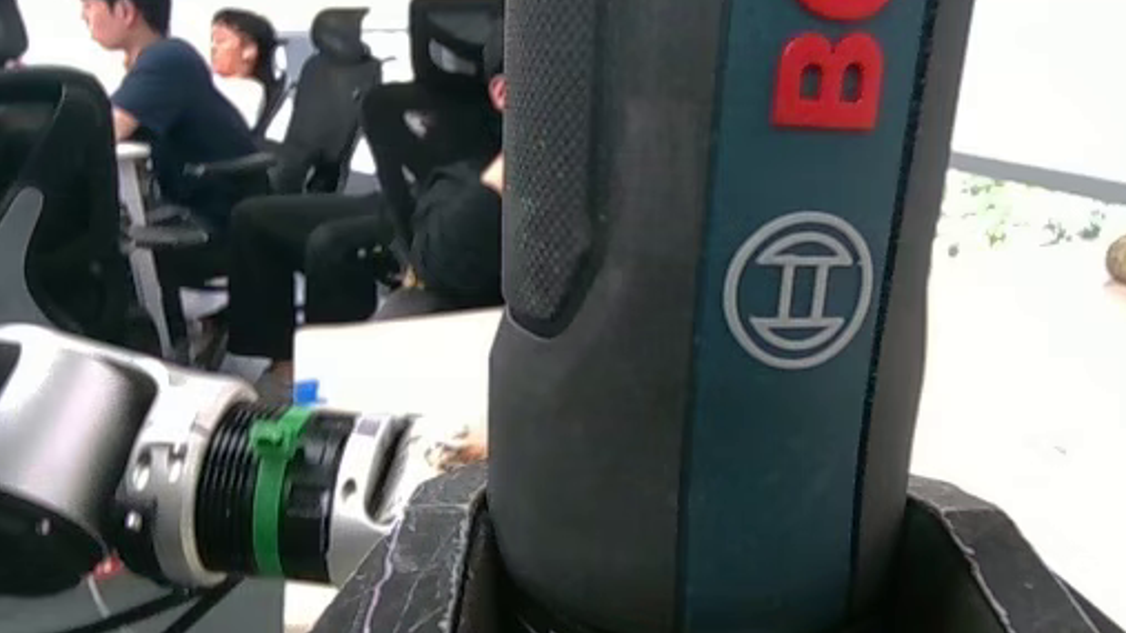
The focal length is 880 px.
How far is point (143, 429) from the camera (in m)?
0.26
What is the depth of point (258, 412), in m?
0.26
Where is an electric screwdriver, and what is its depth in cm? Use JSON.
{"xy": [738, 36], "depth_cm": 5.7}
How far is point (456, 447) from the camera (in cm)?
25.8
